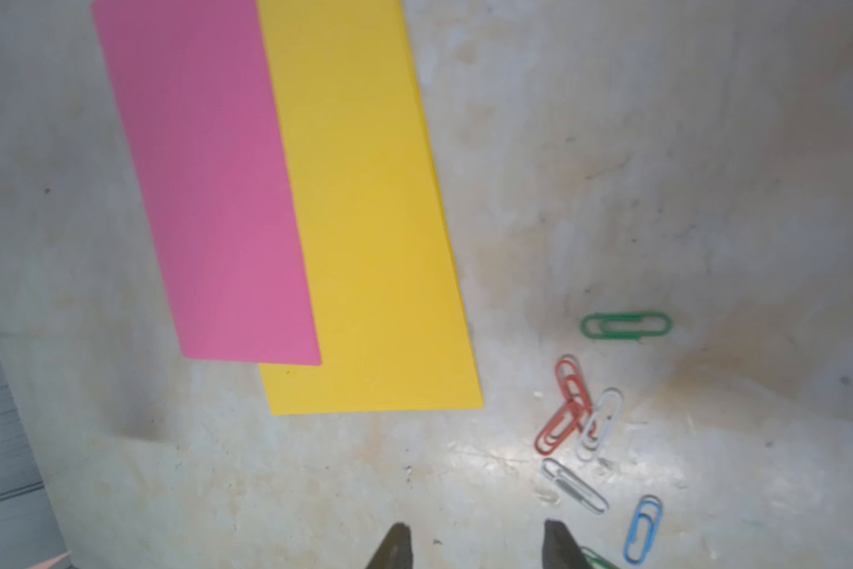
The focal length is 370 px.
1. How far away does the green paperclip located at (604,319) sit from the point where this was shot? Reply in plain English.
I'd estimate 0.124m.
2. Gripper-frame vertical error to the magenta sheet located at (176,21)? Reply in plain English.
Move the gripper 0.131m up.
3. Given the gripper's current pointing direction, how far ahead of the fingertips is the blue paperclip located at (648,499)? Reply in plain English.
0.029m ahead.
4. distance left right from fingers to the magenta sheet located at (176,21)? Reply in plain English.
0.157m left or so.
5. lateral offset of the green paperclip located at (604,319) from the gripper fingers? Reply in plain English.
That's 0.041m right.
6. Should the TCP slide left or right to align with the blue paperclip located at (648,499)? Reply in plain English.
Pretty sure it's right.
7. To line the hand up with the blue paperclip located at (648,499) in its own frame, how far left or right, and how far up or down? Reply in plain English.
Go 0.059m right and 0.023m down.
